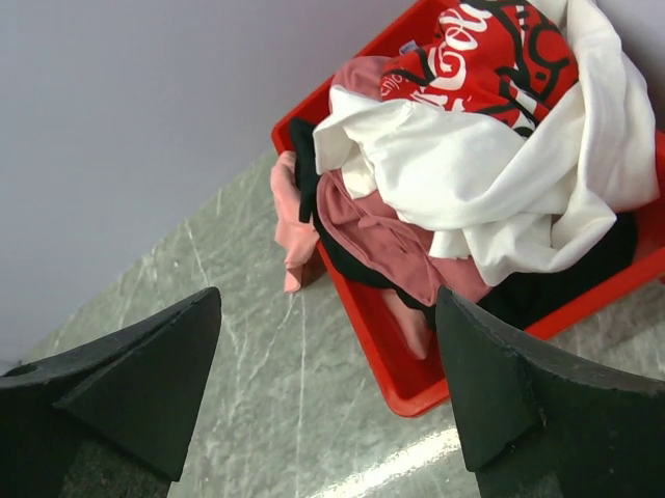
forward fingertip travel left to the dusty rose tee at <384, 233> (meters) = 0.150
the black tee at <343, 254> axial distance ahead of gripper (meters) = 0.166
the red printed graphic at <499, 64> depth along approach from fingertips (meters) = 0.231
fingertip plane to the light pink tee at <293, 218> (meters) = 0.227
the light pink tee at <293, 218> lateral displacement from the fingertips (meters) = left: 0.048
